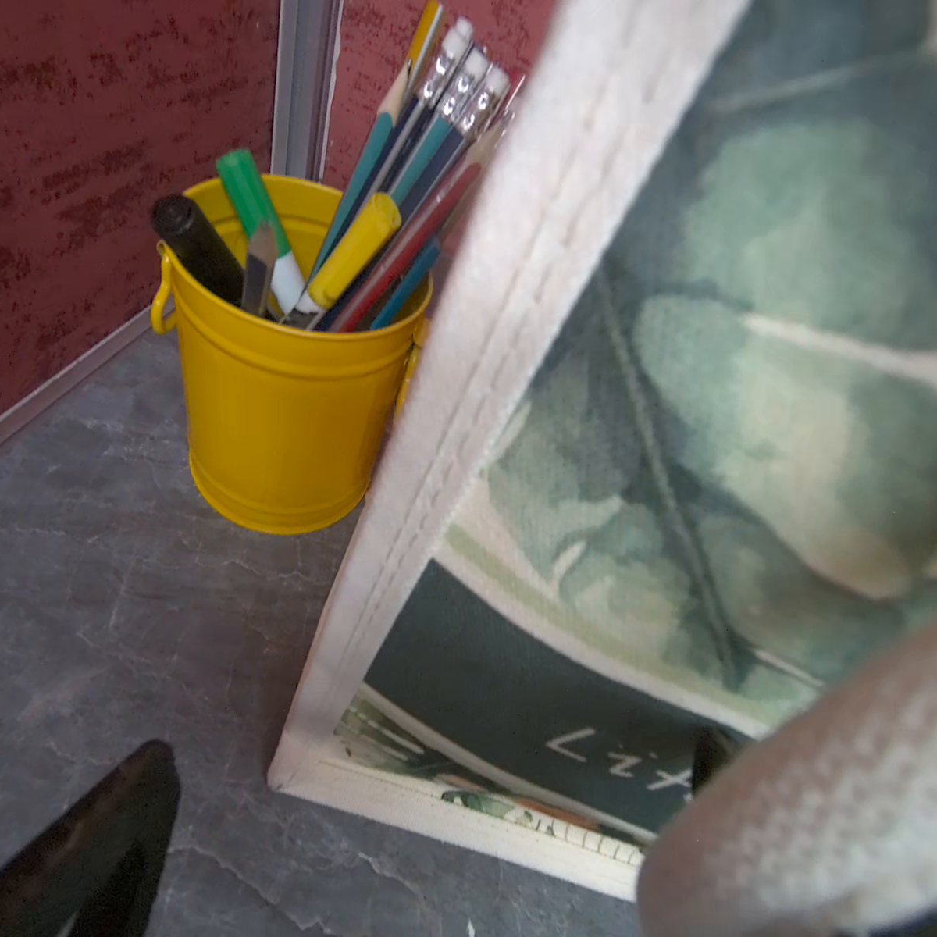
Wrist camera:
The TCP must translate sideways to align with the yellow pen bucket at (283, 407), by 5.5 cm left.
Laterally, the bag at (746, 389) lies away from the gripper tips by 3.7 cm right.
The fingertips would draw even with the yellow pen bucket at (283, 407) after a forward move of 11.7 cm.
The bag at (746, 389) has a depth from the camera of 6.3 cm.
